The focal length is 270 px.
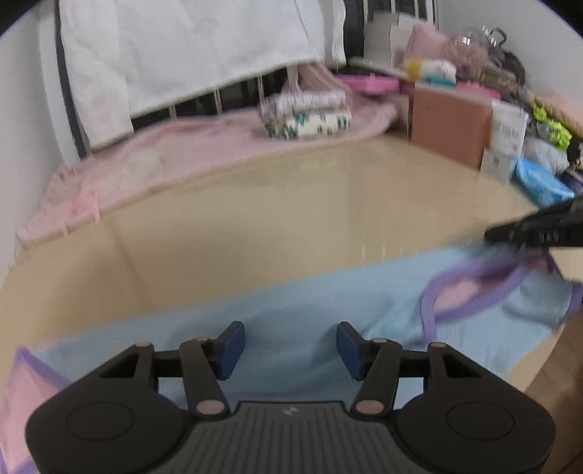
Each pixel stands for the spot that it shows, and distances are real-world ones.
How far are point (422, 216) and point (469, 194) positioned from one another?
0.129 meters

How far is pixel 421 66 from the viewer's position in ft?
1.371

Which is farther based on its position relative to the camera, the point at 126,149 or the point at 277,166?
the point at 126,149

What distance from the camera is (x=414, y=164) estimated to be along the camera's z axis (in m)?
0.418

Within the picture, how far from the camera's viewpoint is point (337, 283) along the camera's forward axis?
0.212m

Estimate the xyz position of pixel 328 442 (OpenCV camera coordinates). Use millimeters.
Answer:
(8, 38, 47)

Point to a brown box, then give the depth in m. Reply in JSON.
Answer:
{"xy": [451, 123], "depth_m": 0.403}

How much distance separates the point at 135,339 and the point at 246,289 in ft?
0.331

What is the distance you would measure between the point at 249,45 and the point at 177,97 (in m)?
0.225

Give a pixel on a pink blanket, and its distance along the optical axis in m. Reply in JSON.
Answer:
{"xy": [163, 157], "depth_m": 0.462}

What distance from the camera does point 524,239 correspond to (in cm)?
17.3

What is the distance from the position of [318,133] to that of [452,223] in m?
0.334

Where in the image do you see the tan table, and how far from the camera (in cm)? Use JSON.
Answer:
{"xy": [292, 204], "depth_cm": 32.0}

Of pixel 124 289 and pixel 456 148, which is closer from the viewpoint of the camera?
pixel 124 289

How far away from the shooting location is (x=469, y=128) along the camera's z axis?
374mm

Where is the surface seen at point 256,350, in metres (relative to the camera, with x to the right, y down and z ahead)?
(-0.023, 0.057, 0.170)

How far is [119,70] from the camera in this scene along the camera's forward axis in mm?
421

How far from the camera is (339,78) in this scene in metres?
0.597

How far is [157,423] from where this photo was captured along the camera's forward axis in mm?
50

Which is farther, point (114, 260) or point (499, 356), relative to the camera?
point (114, 260)

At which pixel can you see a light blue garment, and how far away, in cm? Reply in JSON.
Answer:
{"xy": [292, 320], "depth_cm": 18.6}
